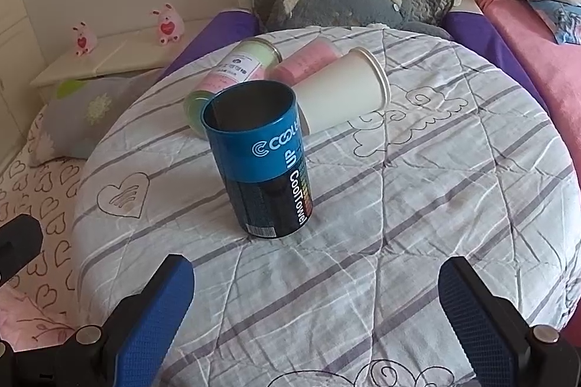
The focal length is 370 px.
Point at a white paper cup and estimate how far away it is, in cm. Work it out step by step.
Pixel: (351, 87)
Edge pixels: (330, 64), (350, 119)
Span in pixels = √((350 - 330)² + (119 - 64)²) = 59 px
Real span ≈ 6.2 cm
Distance from the camera = focal length × real span / span in pixels = 370 × 6.2 / 59 = 38.9 cm
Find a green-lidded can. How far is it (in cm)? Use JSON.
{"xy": [247, 63], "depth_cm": 39.5}
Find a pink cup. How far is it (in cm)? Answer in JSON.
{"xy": [315, 55], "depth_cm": 40.5}
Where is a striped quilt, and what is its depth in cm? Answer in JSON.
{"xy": [322, 324], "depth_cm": 22.8}
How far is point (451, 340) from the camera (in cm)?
20.9
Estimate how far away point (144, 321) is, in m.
0.078
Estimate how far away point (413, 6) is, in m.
1.058
